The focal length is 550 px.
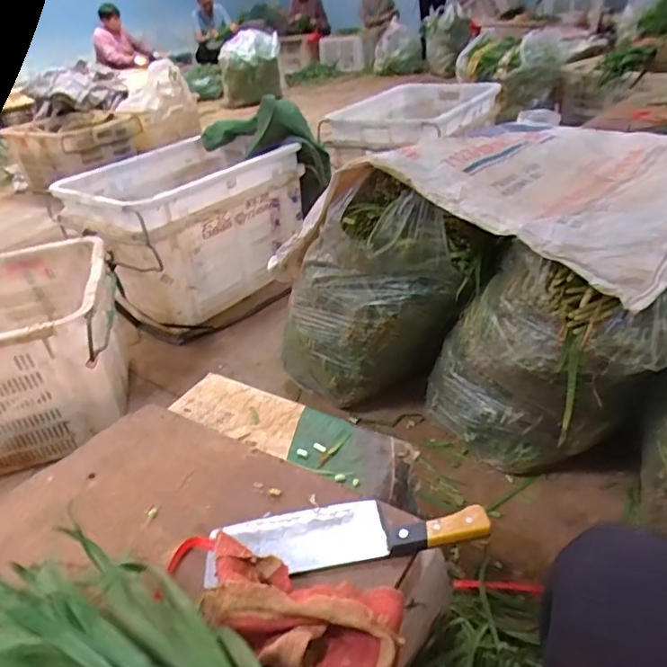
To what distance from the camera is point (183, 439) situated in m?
0.685

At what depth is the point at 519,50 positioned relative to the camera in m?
2.338

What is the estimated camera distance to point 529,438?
0.990 meters

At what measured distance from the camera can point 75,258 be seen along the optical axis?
4.582 ft

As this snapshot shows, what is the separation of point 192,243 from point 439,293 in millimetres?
776

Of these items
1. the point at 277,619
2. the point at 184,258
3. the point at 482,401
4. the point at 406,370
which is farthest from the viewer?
the point at 184,258

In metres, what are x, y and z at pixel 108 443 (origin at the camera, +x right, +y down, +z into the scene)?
(-0.281, 0.137, 0.690)

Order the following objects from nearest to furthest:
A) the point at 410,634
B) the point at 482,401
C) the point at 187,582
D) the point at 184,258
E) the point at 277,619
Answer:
1. the point at 277,619
2. the point at 187,582
3. the point at 410,634
4. the point at 482,401
5. the point at 184,258

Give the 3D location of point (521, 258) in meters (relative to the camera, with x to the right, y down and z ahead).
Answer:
(0.292, -0.117, 0.859)

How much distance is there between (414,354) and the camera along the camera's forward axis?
3.747 feet

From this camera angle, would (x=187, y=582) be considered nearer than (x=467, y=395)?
Yes

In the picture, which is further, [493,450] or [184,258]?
[184,258]

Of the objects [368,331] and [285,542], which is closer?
[285,542]

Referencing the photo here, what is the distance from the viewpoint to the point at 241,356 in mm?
1462

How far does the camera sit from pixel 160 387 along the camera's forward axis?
143.2 cm

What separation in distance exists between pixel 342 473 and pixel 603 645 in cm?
29.4

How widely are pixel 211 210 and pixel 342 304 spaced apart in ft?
2.001

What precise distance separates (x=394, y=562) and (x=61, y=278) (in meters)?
1.217

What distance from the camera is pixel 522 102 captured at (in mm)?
2477

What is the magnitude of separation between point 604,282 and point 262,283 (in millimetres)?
1144

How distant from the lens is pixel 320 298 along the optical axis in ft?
3.706

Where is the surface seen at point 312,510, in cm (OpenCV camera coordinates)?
(-2.2, 18.1, 56.7)

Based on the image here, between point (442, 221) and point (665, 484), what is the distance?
540 millimetres
